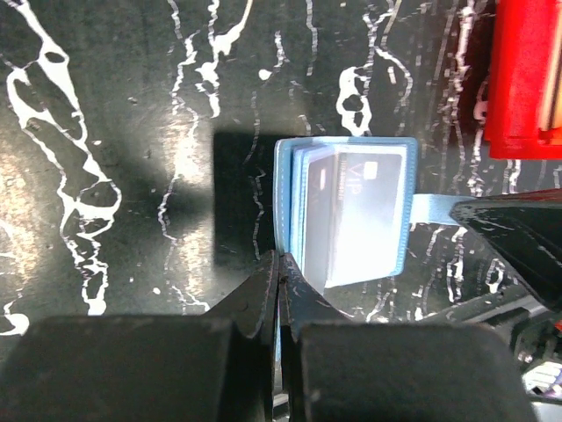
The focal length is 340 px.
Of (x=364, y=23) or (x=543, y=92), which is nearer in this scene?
(x=364, y=23)

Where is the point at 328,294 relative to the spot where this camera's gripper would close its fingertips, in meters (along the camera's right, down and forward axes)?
(0.035, 0.039, 0.098)

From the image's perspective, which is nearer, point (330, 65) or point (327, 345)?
point (327, 345)

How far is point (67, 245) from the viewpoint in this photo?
6.45 inches

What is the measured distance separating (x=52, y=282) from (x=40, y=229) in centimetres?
2.8

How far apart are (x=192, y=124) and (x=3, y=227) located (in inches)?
3.83

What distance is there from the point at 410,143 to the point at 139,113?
6.76 inches

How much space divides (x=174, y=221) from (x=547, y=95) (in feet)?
0.940

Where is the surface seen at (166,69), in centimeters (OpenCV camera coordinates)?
(-5.6, -7.0, 16.4)

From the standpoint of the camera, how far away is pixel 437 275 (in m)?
0.298

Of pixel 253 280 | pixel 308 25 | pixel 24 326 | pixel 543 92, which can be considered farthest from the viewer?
pixel 543 92

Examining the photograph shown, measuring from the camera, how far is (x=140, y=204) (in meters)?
0.174

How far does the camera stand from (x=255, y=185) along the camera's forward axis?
200mm

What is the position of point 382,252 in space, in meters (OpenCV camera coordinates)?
(0.071, 0.027, 0.244)

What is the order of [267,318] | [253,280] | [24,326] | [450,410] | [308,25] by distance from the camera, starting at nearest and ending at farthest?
[450,410]
[267,318]
[253,280]
[24,326]
[308,25]

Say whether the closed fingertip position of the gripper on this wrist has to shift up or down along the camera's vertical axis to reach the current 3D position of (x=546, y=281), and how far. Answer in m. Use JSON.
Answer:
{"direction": "down", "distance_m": 0.020}

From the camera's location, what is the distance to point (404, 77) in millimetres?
228

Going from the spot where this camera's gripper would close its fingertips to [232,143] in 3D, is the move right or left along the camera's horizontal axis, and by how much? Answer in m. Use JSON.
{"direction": "left", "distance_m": 0.025}

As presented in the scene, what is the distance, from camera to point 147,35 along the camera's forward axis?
15.7cm

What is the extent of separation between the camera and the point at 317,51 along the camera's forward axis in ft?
0.643

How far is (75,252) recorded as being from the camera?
0.166m

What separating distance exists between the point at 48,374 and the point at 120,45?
162 millimetres

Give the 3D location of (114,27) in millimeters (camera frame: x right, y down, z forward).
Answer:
(-75, -83, 151)

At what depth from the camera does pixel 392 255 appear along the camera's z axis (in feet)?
0.817

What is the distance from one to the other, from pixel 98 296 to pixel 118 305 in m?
0.011

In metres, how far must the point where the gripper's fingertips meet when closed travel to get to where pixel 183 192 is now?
0.068
